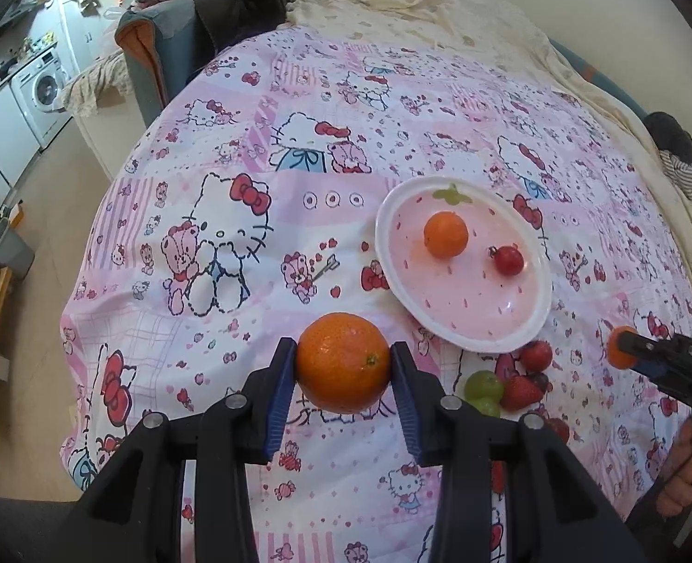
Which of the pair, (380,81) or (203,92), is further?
(380,81)

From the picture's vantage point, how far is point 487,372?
0.202 m

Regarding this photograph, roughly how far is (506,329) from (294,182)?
248 mm

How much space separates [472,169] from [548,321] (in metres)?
0.210

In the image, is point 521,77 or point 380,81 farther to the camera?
point 521,77

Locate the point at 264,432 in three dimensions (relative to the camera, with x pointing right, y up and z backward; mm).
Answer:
(-22, -41, -67)

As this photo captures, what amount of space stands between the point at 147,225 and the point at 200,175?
2.83 inches

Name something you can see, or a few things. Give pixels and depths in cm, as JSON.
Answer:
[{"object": "Hello Kitty bedspread", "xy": [229, 238], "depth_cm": 22.5}]

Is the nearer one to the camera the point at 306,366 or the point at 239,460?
the point at 239,460

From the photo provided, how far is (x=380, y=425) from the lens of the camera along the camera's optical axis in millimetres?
187

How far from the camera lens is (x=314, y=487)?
6.13 inches

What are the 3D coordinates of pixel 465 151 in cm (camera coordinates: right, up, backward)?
(16.8, 18.1, -34.5)

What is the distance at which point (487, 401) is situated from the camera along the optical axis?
7.05 inches

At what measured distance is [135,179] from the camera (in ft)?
0.748

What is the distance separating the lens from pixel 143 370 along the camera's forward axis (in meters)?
0.155

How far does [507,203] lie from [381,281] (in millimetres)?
191

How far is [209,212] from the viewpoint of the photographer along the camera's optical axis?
0.755 feet

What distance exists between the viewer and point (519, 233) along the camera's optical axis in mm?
285
